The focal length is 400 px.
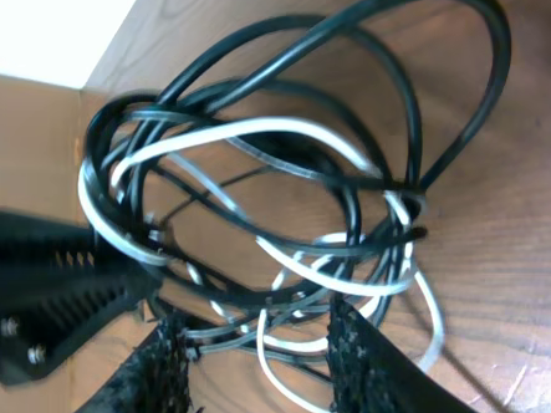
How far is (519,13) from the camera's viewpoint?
0.205 metres

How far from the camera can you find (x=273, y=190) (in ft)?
1.156

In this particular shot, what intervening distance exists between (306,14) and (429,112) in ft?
0.450

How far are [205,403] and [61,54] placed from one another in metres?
0.764

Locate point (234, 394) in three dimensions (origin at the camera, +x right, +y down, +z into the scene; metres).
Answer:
(-0.039, 0.178, 0.382)

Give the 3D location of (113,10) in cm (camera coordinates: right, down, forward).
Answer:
(-29.5, -35.8, 70.4)

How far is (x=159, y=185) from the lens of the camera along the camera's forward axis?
545 mm

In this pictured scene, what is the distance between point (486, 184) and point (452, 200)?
0.065ft

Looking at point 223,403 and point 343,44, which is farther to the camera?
point 223,403

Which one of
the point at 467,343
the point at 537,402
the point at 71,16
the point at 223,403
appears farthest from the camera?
the point at 71,16

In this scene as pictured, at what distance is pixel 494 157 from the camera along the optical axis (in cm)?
21.2

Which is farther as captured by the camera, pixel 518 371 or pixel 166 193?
pixel 166 193

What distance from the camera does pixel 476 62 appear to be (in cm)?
22.0

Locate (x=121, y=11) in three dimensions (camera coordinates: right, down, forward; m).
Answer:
(-0.282, -0.356, 0.706)

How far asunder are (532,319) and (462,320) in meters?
0.033

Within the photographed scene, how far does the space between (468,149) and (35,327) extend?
0.742 feet

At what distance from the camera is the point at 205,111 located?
14.1 cm

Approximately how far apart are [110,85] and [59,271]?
0.707 meters

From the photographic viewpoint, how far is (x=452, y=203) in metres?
0.229

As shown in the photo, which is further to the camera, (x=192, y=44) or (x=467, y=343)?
(x=192, y=44)

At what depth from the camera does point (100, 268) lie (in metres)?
0.167

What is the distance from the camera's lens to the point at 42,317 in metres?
0.158

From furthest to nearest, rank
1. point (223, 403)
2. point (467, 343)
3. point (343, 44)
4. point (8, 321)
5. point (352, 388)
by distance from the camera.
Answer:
1. point (223, 403)
2. point (343, 44)
3. point (467, 343)
4. point (8, 321)
5. point (352, 388)
